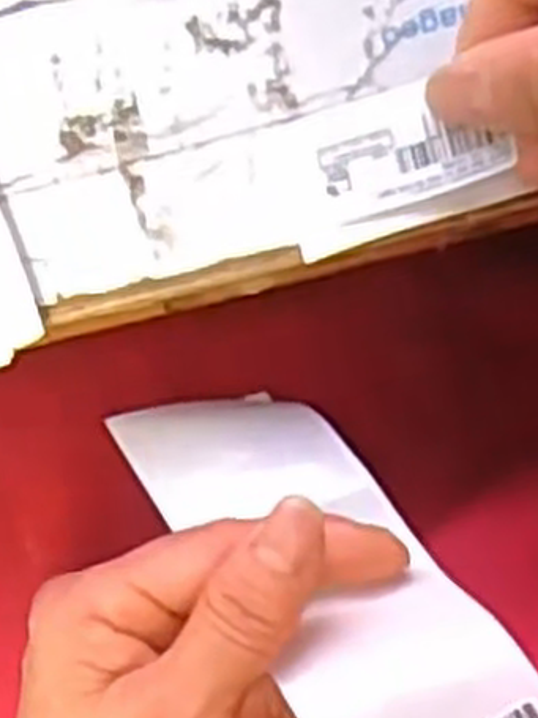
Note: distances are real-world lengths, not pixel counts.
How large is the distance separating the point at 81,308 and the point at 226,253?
39 mm

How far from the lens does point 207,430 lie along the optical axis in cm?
32.9

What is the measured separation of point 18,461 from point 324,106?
5.55 inches

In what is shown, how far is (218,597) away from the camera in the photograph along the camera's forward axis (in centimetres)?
27.1

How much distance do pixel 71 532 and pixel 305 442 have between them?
0.082 meters

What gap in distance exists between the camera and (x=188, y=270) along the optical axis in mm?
301

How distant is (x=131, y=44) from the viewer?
30.8 cm

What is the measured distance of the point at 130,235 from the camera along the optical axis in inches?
11.88

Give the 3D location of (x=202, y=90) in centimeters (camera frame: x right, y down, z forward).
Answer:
(-1.7, -6.5, 30.6)

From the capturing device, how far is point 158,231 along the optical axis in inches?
11.91

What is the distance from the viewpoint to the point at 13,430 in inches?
14.40

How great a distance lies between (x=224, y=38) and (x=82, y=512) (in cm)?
14.3

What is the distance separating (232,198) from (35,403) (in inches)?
4.21

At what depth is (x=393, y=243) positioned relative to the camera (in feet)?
1.011

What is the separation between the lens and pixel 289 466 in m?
0.321

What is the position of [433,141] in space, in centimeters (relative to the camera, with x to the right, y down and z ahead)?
(3.7, -5.0, 29.2)

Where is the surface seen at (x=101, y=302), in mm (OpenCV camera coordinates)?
(-42, -14, 303)
